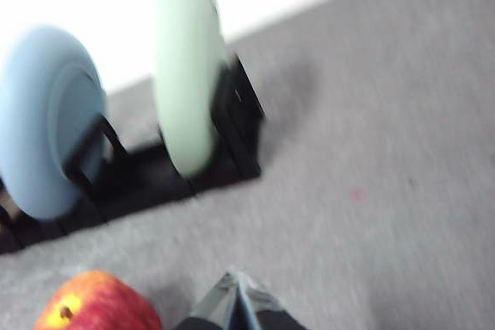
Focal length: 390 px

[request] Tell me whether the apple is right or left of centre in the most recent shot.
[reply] Left
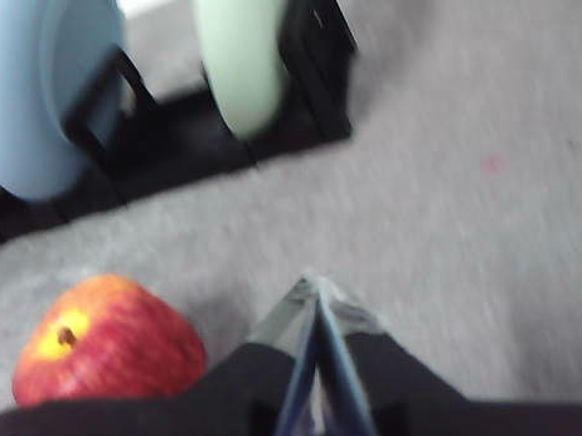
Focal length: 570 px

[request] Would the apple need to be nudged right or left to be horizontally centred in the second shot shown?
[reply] Right
